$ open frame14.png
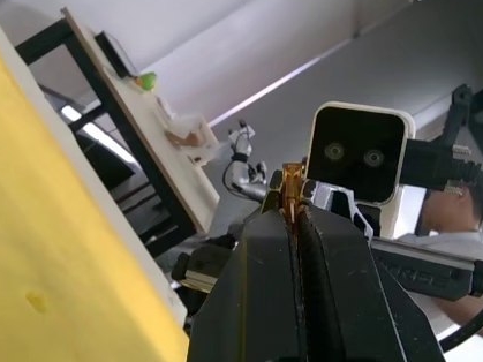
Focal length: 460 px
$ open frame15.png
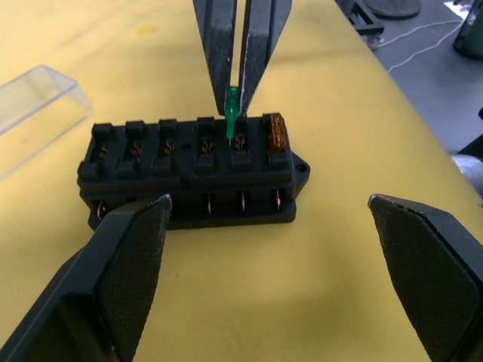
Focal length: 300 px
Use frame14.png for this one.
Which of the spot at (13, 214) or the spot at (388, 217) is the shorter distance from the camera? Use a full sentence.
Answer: Of the spot at (13, 214) and the spot at (388, 217), the camera is closer to the spot at (388, 217).
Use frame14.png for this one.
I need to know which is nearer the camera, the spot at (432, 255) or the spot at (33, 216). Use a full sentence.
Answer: The nearer to the camera, of the spot at (432, 255) and the spot at (33, 216), is the spot at (432, 255).
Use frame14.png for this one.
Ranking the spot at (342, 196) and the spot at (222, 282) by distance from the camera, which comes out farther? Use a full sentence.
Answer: Ranking the spot at (342, 196) and the spot at (222, 282) by depth, the farther comes out as the spot at (342, 196).
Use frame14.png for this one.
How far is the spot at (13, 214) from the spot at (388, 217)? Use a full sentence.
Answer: The straight-line distance between the spot at (13, 214) and the spot at (388, 217) is 29.3 cm.
